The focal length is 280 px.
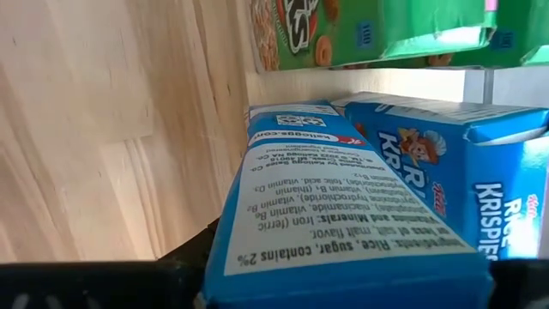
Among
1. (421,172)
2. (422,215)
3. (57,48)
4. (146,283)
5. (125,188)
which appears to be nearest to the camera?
(146,283)

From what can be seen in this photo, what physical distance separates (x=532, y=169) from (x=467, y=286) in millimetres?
72

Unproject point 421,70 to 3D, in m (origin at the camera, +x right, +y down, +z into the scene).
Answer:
(0.115, -0.068, 0.222)

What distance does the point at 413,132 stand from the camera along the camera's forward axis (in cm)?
11.1

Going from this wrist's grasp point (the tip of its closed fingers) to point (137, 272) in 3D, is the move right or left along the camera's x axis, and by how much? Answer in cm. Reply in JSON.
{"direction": "left", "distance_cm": 2.8}

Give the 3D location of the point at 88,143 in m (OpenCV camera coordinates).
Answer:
(-0.135, -0.009, 0.196)

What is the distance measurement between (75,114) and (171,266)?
0.667 ft

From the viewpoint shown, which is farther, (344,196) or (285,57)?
(285,57)

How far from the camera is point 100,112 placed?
7.66 inches

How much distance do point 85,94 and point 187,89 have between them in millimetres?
68

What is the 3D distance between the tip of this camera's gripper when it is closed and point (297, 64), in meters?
0.059

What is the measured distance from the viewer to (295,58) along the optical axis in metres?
0.120

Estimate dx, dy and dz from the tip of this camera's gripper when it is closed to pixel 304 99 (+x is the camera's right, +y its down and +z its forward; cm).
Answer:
(0.8, -5.9, 8.8)

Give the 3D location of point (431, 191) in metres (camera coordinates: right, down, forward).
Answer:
(0.061, 0.014, 0.109)

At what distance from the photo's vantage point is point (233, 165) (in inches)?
9.28

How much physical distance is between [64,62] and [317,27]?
17.7cm

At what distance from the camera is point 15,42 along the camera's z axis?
0.171 m

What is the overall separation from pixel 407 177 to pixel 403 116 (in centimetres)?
2.7

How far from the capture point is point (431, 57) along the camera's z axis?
12.5 cm

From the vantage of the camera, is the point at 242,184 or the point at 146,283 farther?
the point at 242,184

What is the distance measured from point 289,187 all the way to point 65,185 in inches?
7.89

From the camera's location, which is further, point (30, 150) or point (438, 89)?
point (438, 89)

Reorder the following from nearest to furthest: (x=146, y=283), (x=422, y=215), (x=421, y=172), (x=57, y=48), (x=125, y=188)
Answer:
1. (x=146, y=283)
2. (x=422, y=215)
3. (x=421, y=172)
4. (x=57, y=48)
5. (x=125, y=188)

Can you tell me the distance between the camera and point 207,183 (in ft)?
0.760

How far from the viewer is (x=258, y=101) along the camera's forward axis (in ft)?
0.612

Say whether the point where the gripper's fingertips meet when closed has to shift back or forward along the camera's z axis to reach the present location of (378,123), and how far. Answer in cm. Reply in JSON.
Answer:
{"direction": "forward", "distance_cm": 2.2}

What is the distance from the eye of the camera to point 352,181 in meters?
0.073
